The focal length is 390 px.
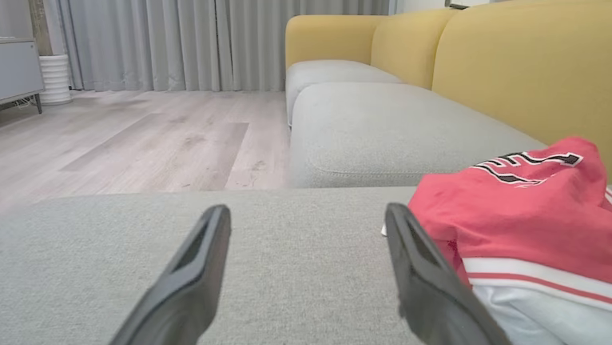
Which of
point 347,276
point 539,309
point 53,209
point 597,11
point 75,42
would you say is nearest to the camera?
point 539,309

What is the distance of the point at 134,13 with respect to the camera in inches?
139.91

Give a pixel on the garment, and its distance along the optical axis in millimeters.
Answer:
[553,241], 246 millimeters

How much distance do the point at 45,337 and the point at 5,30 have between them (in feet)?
11.171

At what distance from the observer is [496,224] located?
256 millimetres

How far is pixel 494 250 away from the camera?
246mm

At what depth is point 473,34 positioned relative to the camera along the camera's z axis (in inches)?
53.99

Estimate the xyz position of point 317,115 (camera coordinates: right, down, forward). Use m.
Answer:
(0.031, -0.151, 1.046)

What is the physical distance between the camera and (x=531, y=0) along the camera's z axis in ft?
3.753

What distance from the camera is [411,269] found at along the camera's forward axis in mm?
82

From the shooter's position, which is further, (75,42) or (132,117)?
(75,42)

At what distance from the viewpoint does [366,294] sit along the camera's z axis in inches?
11.31

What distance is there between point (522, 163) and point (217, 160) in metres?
1.594

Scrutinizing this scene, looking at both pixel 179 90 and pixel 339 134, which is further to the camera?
pixel 179 90

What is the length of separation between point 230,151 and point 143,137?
0.565 metres

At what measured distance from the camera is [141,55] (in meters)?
3.677

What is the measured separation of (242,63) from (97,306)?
368.2cm

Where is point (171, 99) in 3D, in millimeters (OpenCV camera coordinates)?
(-1128, -610, 3286)
